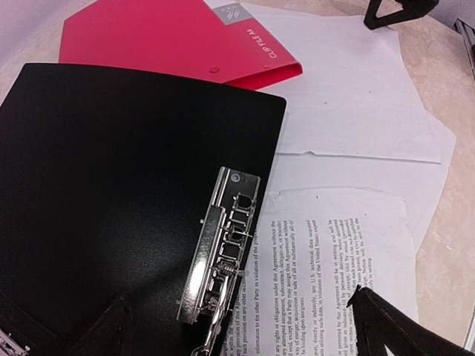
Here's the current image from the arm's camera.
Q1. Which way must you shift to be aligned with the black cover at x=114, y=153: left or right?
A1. Easy: left.

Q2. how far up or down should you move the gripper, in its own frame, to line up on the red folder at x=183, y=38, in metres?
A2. Go 0.111 m up.

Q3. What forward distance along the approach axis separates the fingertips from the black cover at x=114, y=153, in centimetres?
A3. 11.6 cm forward.

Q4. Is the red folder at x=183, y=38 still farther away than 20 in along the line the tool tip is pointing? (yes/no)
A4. no

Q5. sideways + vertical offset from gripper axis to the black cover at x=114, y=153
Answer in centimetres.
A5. Go 9.7 cm left and 2.1 cm up.

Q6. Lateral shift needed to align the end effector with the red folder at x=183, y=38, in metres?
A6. Around 0.057 m left.

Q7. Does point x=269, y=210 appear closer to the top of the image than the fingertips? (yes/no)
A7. Yes.

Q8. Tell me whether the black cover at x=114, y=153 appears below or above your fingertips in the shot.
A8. The black cover at x=114, y=153 appears above the fingertips in the shot.

